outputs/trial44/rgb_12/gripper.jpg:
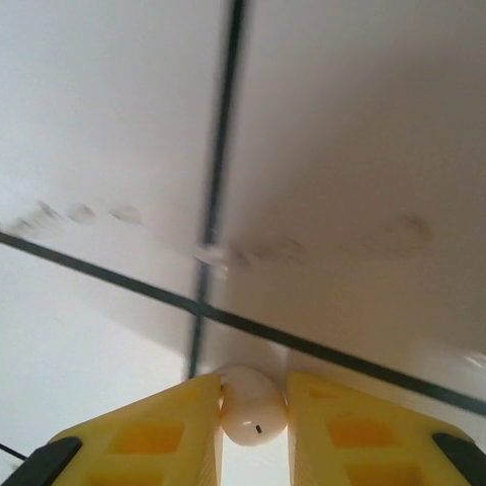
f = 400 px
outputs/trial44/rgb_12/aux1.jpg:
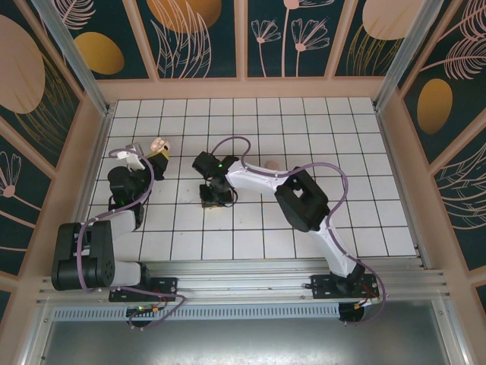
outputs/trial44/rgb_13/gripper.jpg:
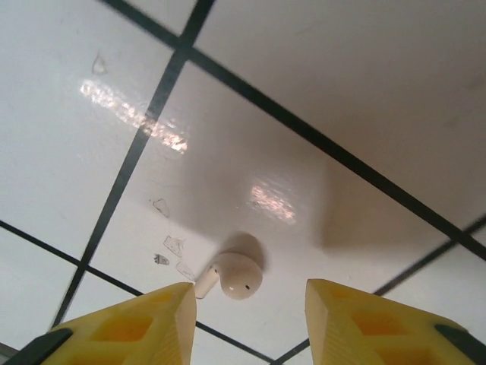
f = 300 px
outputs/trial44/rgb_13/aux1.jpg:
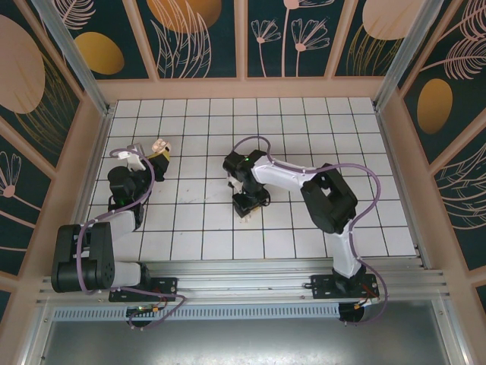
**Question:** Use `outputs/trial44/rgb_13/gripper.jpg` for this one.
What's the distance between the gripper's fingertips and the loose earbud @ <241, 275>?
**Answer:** About 13 millimeters

